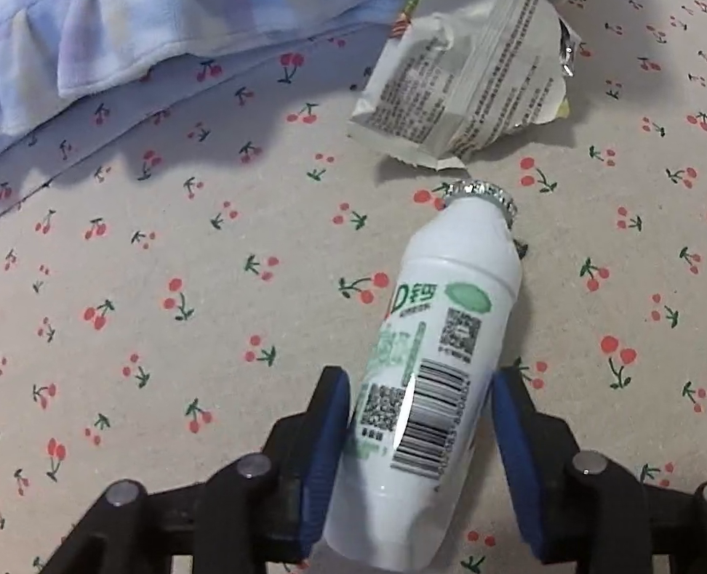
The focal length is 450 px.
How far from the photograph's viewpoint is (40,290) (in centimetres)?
17.6

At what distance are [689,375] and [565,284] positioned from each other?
0.180 feet

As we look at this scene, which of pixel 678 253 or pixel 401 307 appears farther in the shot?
pixel 678 253

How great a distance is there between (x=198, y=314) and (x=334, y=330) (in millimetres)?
52

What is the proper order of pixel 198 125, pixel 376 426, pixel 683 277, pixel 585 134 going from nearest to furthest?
pixel 376 426
pixel 683 277
pixel 585 134
pixel 198 125

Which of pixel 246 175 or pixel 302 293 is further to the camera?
pixel 246 175

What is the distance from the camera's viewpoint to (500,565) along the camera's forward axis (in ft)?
0.354

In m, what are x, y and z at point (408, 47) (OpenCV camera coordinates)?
(0.017, -0.085, 0.143)

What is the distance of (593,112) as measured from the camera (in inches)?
6.35

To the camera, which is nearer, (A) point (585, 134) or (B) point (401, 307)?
(B) point (401, 307)

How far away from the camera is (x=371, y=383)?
0.335 feet

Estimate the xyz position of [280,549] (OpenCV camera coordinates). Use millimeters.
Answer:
(-14, 44, 65)

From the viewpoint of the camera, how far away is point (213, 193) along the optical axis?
0.177 meters

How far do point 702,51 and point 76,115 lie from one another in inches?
13.91

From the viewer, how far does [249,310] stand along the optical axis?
0.504 feet

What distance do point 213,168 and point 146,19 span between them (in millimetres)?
71

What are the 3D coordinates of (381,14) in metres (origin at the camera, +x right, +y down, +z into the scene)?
(0.009, -0.130, 0.187)

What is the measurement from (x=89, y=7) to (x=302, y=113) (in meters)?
0.111

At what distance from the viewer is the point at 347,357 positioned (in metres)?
0.141

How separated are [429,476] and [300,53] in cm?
19.7

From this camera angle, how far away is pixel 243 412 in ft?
0.459

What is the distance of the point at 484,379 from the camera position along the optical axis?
0.341 ft

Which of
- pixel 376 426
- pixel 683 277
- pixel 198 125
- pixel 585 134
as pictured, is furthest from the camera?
pixel 198 125
